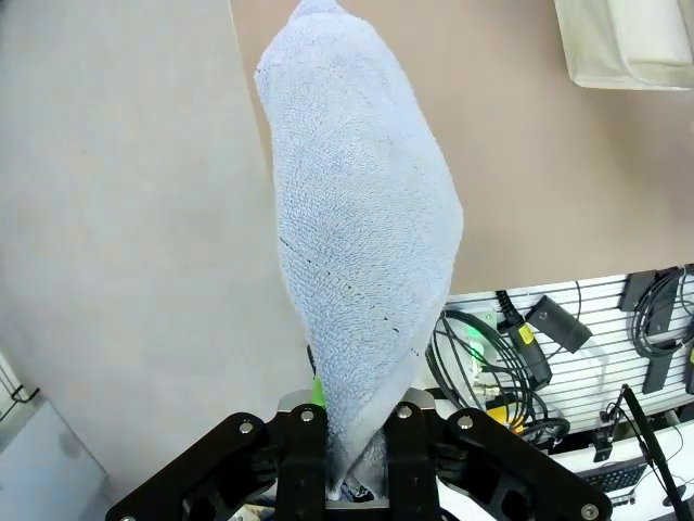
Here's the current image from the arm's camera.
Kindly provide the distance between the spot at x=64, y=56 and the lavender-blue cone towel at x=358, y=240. Around 196.0 cm.
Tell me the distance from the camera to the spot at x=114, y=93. Around 133.6 cm.
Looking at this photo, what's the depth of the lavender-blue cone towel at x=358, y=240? Around 13.4 cm.
